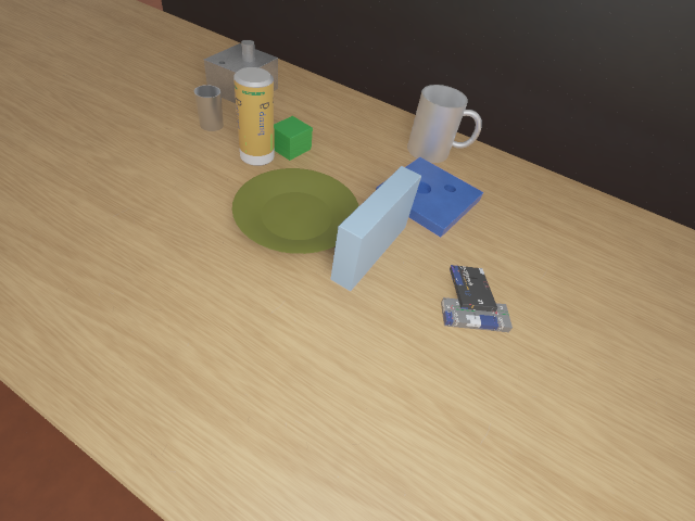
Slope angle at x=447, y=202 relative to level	0 degrees
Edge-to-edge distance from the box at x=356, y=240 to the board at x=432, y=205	0.9 in
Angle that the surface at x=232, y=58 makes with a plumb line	90 degrees
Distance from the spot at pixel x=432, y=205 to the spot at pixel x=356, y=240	8.3 in
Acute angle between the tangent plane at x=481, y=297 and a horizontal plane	11 degrees
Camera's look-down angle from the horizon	48 degrees
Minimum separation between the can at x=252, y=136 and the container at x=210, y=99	2.8 in
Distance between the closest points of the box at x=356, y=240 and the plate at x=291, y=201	0.6 in
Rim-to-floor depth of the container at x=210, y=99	2.3 in
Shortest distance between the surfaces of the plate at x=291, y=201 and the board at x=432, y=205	1.7 in
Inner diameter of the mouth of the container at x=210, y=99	1.5 in
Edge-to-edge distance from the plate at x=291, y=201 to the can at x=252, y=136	1.4 in
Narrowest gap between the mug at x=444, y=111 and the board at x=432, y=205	0.7 in
